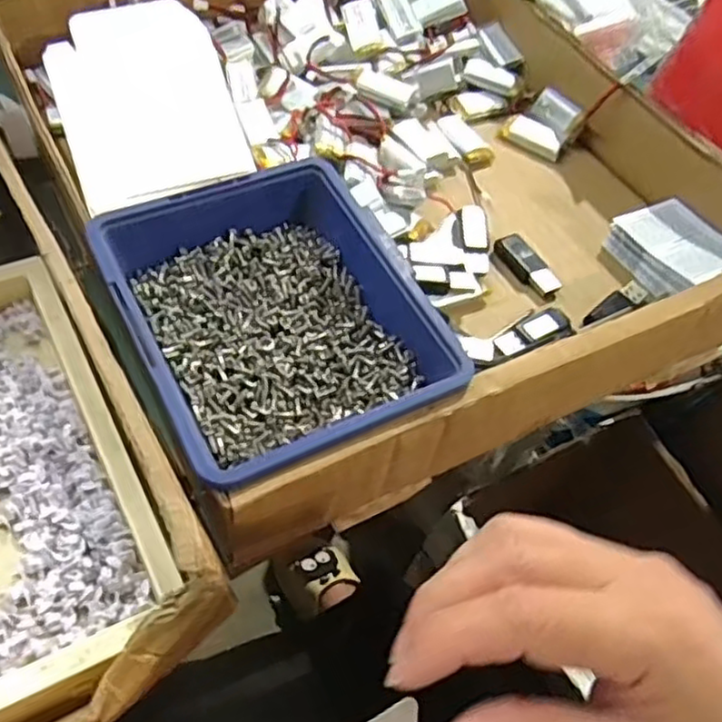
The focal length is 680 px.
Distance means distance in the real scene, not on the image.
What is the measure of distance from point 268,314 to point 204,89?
0.185 meters

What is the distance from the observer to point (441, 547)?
76.7cm

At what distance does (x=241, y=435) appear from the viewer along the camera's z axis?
27.1 cm

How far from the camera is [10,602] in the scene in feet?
0.790

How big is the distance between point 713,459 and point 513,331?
0.664 m

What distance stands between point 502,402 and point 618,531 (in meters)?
0.603

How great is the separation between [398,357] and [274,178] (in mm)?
106

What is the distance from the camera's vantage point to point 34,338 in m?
0.316

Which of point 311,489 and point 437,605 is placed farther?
point 311,489

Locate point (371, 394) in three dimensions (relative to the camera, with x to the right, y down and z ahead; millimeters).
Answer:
(4, 15, 296)

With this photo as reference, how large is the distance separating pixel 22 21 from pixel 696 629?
47.0cm

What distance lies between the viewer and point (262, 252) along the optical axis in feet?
1.085

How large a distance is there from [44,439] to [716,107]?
43.5 cm

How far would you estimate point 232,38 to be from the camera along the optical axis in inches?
18.35

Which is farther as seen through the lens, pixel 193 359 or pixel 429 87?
pixel 429 87

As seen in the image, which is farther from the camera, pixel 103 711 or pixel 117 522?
pixel 117 522

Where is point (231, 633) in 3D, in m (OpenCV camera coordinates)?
(-0.188, 0.394, 0.959)

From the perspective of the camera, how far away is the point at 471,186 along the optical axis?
44.3cm

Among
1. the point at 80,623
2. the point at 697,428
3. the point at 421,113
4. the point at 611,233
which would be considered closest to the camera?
the point at 80,623

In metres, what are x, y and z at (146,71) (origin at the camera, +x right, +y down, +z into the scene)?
(-0.131, -0.176, 0.412)

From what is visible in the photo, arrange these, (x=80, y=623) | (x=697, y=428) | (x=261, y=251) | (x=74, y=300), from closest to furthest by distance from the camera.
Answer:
(x=80, y=623) < (x=74, y=300) < (x=261, y=251) < (x=697, y=428)

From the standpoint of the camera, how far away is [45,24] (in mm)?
422

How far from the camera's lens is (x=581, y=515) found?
838mm
